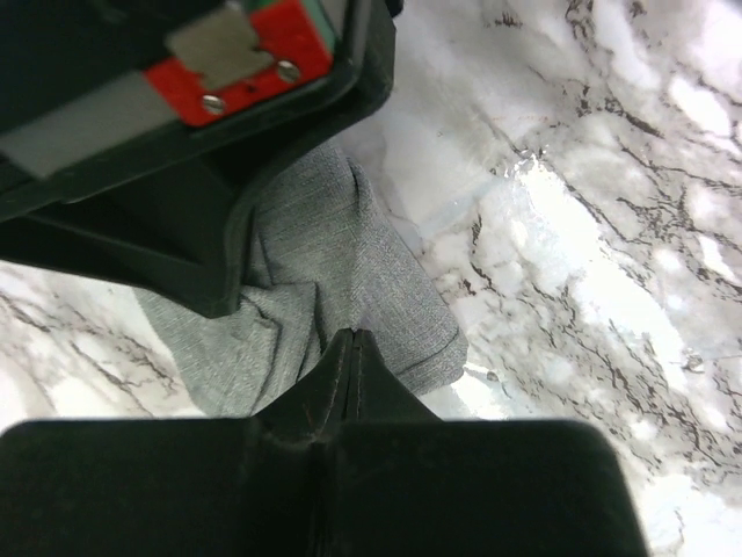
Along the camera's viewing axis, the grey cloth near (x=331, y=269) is 15.7 cm out.
